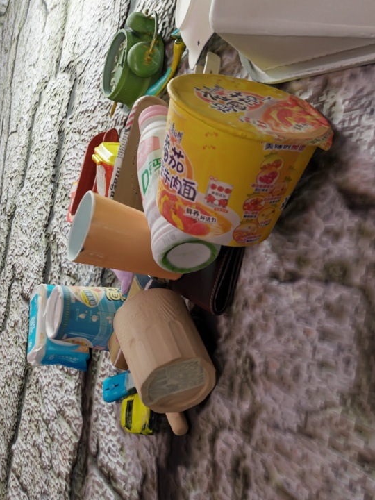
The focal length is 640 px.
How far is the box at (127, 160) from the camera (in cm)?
78.8
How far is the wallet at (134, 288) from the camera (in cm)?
76.5
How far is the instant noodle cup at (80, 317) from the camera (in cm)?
84.5
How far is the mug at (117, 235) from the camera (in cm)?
69.1
